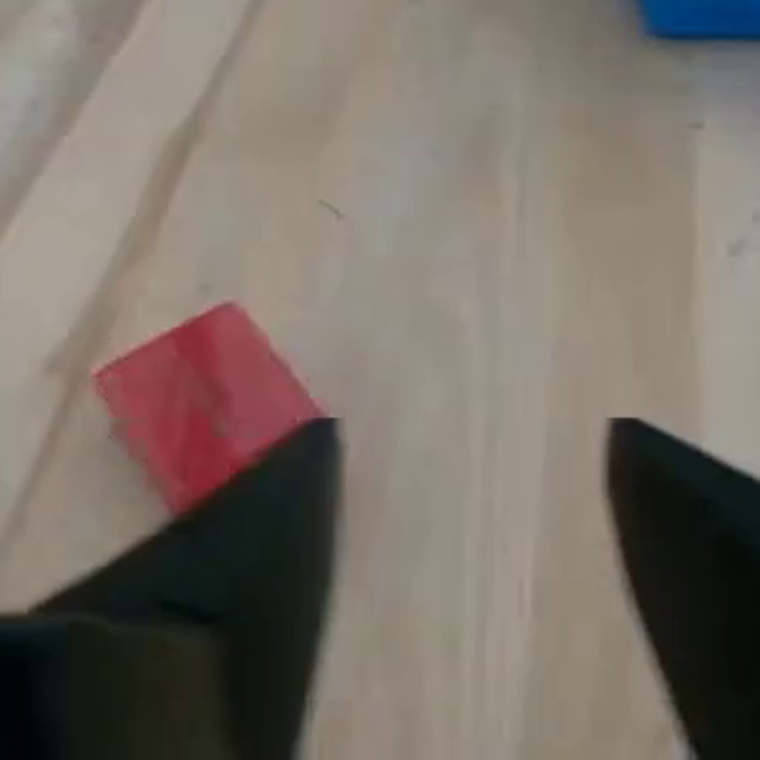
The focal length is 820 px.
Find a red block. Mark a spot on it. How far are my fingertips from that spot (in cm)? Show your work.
Where the fingertips would meet: pixel (473, 457), depth ≈ 10.9 cm
Red block: pixel (202, 393), depth ≈ 21.7 cm
Forward = object depth - fingertip depth = 21.7 - 10.9 = 10.8 cm
Right of the fingertips ≈ -6.1 cm
Down from the fingertips ≈ 0.2 cm
Total distance = √(forward² + right² + down²) = √(10.8² + (-6.1)² + 0.2²) = 12.4 cm
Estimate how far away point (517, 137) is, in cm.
32.6
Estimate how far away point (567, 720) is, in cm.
20.3
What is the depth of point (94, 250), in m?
0.276
